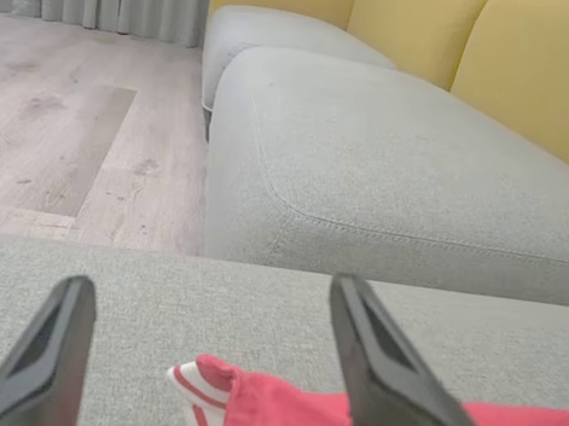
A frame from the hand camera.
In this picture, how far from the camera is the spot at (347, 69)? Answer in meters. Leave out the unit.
1.333

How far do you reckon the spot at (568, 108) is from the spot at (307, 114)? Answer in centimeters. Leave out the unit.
54.4

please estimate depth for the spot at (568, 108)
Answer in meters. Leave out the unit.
1.145

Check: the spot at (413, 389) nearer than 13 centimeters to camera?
Yes.

